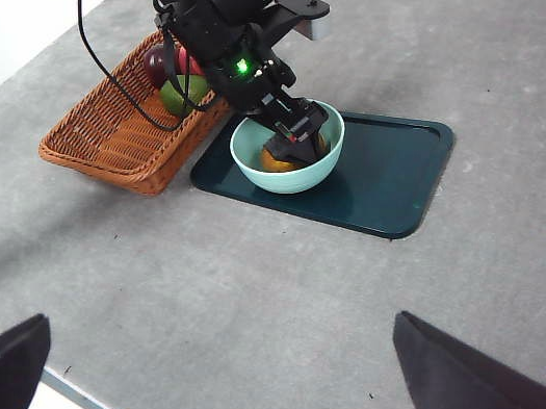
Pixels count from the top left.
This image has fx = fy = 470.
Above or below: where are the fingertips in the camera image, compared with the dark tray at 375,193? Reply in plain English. In the camera image, the fingertips are below the dark tray at 375,193.
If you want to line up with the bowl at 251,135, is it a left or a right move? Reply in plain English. My answer: right.
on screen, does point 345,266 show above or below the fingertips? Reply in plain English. In the shot, point 345,266 is above the fingertips.
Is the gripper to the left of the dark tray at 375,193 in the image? Yes
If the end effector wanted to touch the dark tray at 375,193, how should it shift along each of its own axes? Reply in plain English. It's 0.157 metres to the right, 0.080 metres down and 0.351 metres forward in the gripper's frame.
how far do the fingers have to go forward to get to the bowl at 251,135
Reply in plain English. Roughly 0.417 metres.
